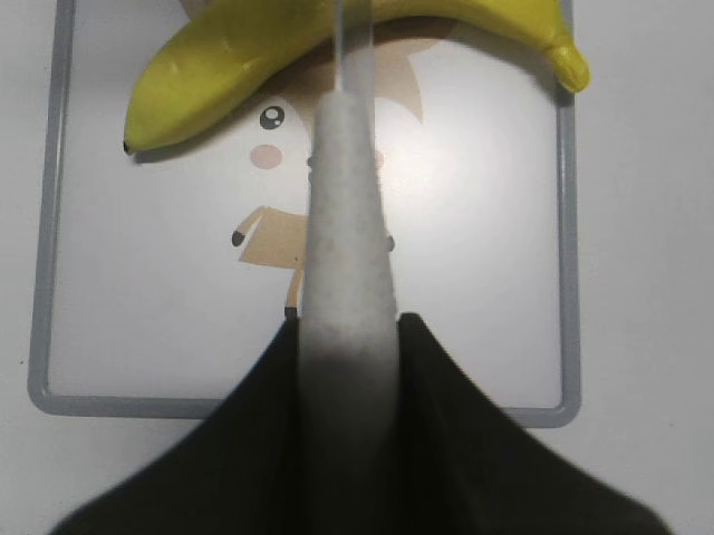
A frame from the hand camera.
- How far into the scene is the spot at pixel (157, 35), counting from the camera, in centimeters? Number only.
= 23.8
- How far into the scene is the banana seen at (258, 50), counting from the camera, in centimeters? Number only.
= 20.5
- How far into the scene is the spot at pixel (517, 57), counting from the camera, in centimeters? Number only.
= 23.4
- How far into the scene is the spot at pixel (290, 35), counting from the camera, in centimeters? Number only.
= 20.6
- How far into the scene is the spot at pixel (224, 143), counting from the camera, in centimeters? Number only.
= 23.3
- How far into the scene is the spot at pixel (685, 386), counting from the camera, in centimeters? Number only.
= 22.5
